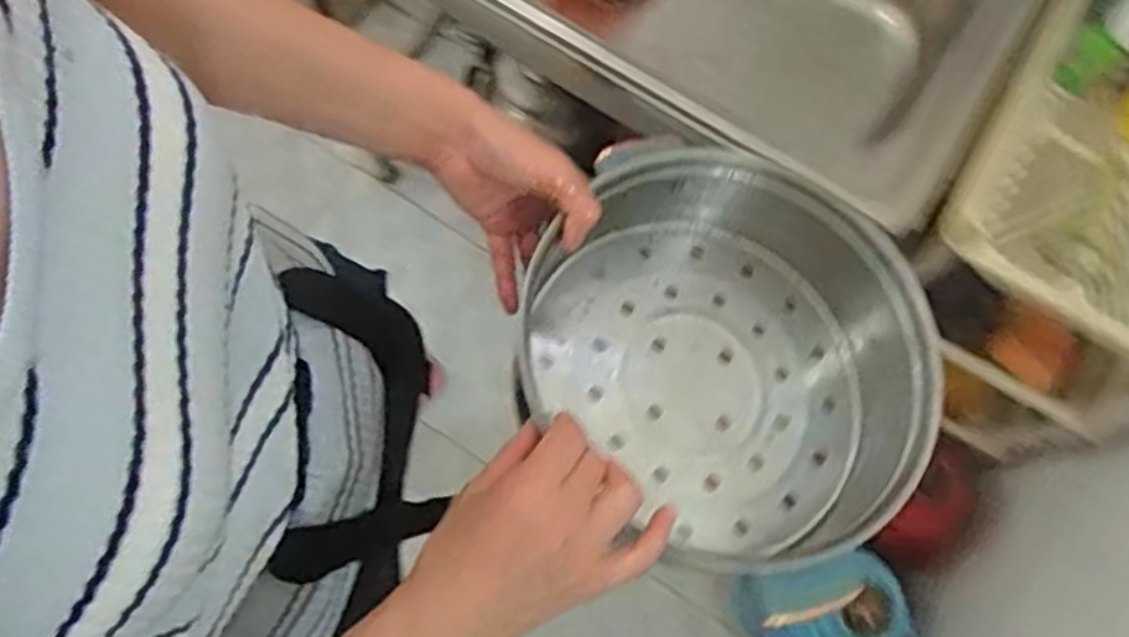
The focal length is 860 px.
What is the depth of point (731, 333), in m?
0.526
